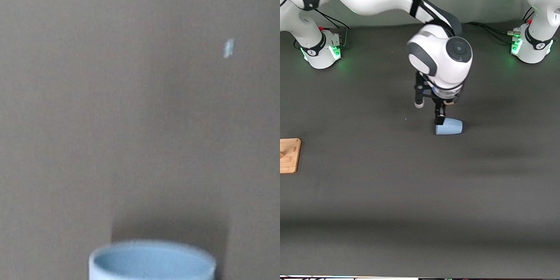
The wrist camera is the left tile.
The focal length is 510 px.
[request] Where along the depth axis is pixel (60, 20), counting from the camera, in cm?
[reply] 36.1
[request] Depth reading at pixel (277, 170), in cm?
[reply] 35.8
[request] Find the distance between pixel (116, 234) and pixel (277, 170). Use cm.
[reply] 12.2
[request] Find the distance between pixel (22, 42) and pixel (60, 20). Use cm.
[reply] 3.1
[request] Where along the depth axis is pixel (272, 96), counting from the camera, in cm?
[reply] 36.0
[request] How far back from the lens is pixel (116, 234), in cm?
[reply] 35.4
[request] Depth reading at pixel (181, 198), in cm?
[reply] 35.7
